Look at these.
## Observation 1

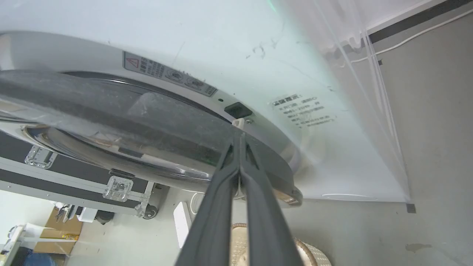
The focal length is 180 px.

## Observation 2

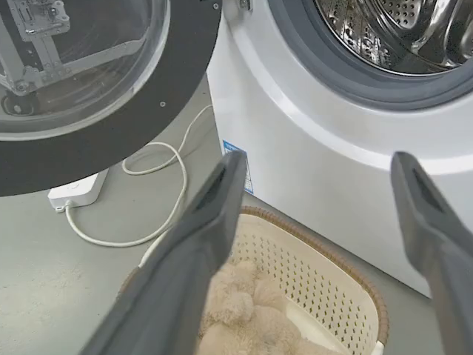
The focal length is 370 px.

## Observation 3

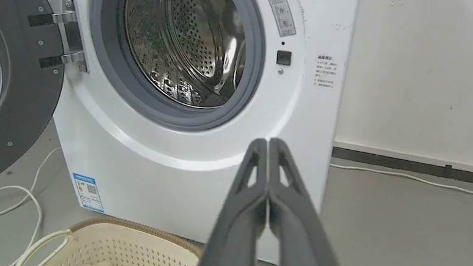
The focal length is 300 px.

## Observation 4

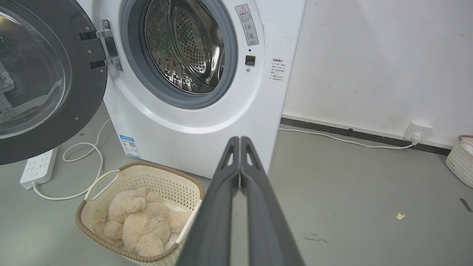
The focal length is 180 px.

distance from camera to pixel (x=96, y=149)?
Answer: Around 84.5 cm.
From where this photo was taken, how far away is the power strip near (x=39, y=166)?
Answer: Around 71.0 cm.
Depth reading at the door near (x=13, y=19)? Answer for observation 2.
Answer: Around 40.4 cm.
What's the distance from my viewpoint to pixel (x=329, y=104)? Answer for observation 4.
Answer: Around 94.7 cm.
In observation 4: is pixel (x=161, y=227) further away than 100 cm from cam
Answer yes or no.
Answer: No.
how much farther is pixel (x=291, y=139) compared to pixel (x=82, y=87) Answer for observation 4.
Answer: Around 49.5 cm.
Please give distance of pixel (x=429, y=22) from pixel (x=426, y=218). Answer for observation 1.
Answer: Around 57.0 cm.
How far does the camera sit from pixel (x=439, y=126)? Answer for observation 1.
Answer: Around 41.9 cm.
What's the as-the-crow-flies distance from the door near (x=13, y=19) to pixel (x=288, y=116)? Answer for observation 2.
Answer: Around 34.6 cm.
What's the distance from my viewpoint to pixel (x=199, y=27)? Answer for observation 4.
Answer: Around 75.2 cm.
